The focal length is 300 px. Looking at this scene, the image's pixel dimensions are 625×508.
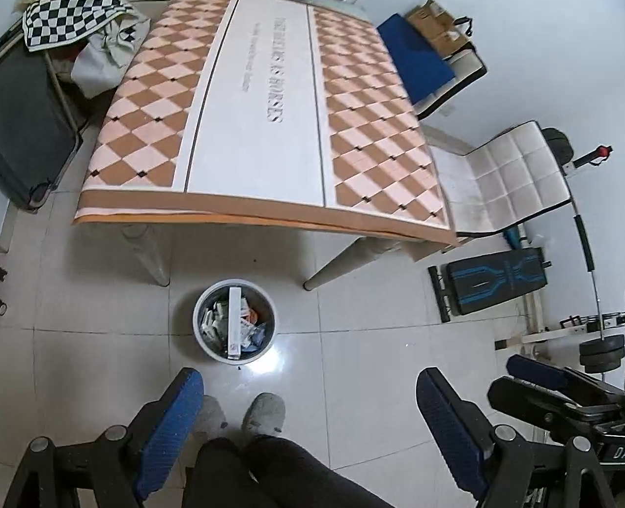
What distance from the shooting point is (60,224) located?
888 mm

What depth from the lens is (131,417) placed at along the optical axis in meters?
0.78

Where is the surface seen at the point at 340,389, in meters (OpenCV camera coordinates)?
(0.109, 0.517, 1.075)

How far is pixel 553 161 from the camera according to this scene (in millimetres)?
889

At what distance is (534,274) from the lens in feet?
5.03

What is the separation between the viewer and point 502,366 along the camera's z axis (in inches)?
57.41

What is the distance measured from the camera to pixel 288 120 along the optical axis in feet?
1.73

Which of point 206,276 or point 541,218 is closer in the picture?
point 206,276

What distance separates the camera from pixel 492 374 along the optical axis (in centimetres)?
140.3

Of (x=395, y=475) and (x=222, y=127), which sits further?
(x=395, y=475)

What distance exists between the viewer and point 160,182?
0.40 metres

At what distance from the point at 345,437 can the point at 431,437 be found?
0.47 meters

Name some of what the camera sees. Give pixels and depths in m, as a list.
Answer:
- table (267, 116): 0.513 m

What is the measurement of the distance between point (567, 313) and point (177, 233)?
230.7cm

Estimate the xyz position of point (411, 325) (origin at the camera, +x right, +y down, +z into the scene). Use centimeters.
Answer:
(44.7, 31.8, 129.2)

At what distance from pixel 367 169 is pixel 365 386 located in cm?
89.5

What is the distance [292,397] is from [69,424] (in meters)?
0.85

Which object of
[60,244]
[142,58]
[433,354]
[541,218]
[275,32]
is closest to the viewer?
[142,58]
